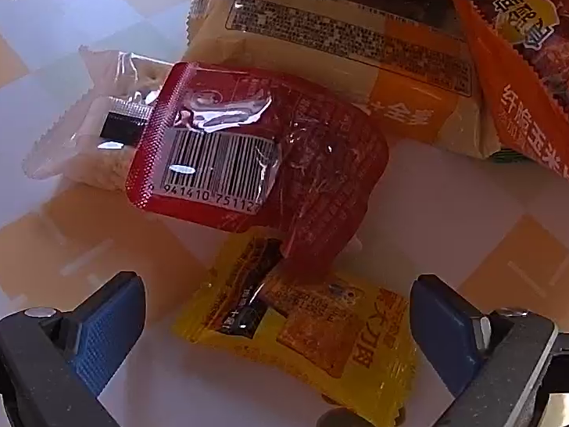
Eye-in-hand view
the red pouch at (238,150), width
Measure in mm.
About 71 mm.
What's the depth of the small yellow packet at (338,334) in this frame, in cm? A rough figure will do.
Roughly 16 cm from the viewpoint.
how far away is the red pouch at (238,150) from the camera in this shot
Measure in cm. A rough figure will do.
It's roughly 17 cm from the lens.
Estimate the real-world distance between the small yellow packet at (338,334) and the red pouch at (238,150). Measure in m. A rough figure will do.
Close to 0.06 m.
